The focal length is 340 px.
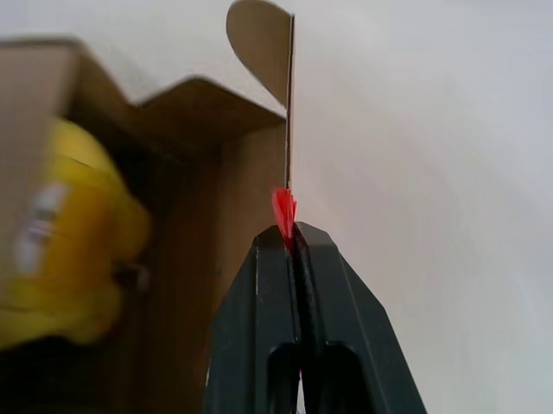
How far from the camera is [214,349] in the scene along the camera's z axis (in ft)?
0.182

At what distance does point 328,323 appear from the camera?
0.059m

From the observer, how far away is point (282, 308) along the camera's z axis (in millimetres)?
60

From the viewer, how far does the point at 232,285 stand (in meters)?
0.066

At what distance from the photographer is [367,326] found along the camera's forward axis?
0.195ft
